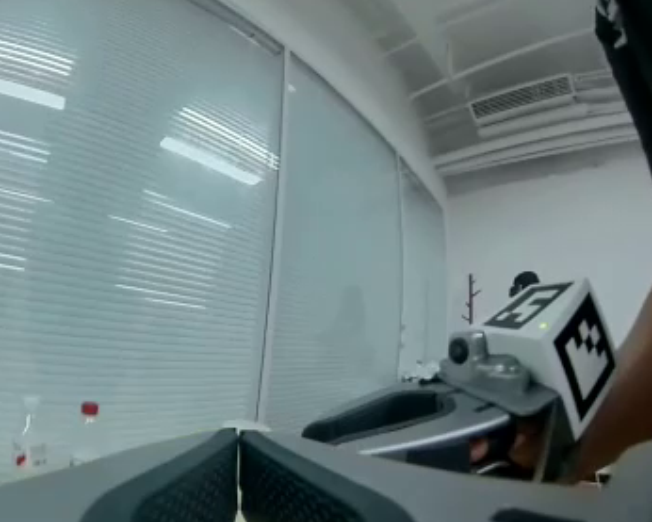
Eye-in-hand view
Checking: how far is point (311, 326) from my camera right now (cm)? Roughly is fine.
Depth: 110 cm.
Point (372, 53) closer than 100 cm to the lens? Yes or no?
no
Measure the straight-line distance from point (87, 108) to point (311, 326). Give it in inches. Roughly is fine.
Just about 41 in.
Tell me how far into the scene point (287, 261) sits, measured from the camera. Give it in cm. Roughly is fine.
Maybe 103 cm.
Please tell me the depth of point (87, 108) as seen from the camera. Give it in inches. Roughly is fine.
Roughly 21 in from the viewpoint.
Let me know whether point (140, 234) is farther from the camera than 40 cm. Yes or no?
yes
